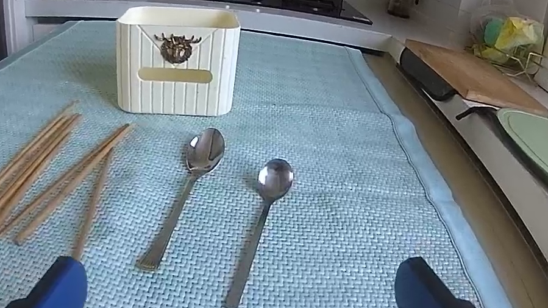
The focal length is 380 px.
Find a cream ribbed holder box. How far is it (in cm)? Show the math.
Pixel: (175, 55)
Opposite edges: (116, 57), (236, 62)
Size in the image = sqrt((236 - 116)**2 + (62 - 57)**2) = 120 px
Actual size ~ 15.9 cm
Depth = focal length * actual size / size in the image = 380 * 15.9 / 120 = 50.4 cm
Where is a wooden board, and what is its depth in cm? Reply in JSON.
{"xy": [470, 74], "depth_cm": 61.2}
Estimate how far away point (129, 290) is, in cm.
26.3
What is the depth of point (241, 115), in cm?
53.5
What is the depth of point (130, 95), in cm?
49.2
